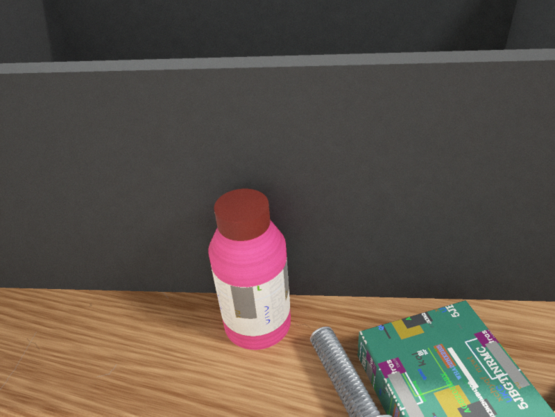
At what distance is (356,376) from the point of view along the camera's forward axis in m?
0.269

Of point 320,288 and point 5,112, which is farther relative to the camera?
point 320,288

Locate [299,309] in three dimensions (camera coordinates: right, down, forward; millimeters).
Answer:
(15, 70, 329)

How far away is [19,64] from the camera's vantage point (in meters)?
0.257

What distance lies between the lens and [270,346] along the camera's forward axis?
1.009 ft

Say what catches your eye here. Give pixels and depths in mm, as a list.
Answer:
- bottle (250, 270): 261 mm
- bolt (343, 374): 268 mm

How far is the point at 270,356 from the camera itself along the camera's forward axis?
30.2cm

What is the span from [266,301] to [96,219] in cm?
12.5

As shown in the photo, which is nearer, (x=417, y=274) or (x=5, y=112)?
(x=5, y=112)

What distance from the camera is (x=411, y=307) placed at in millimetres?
325

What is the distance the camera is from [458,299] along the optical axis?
0.328 metres

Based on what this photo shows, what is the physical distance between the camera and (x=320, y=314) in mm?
325

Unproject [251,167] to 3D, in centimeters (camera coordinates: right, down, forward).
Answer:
(-1.5, -2.3, 27.2)

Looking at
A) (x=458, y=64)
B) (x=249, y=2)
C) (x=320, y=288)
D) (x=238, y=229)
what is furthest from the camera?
(x=249, y=2)

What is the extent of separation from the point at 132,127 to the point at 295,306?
0.162 metres

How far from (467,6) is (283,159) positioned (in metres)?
0.433

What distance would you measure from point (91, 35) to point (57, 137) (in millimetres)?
424

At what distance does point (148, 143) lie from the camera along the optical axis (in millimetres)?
268
